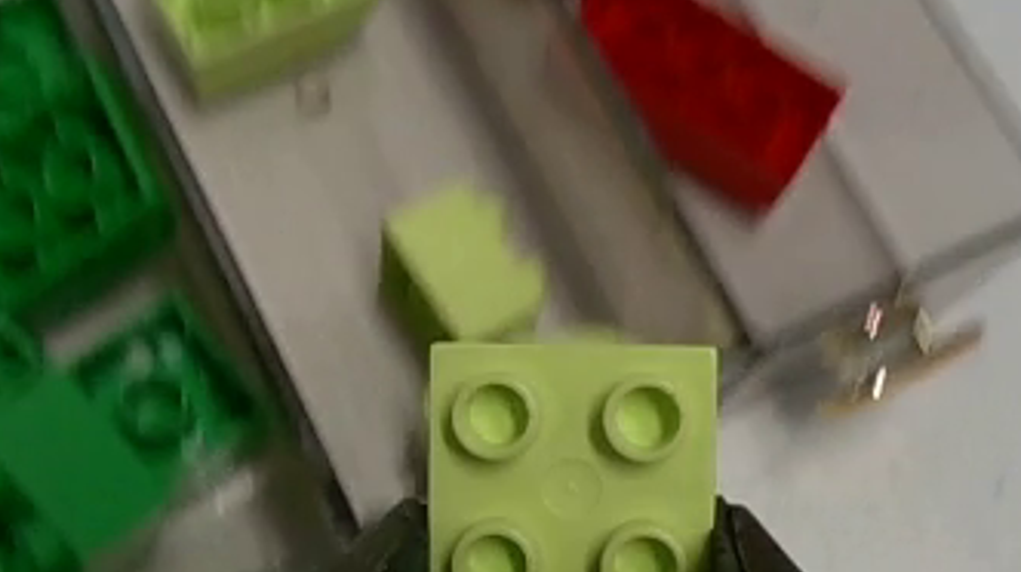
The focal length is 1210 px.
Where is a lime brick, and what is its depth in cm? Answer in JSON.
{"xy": [573, 481], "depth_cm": 13.3}
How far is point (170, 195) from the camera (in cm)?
22.8
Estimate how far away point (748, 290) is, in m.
0.294
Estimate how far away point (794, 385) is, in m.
0.290
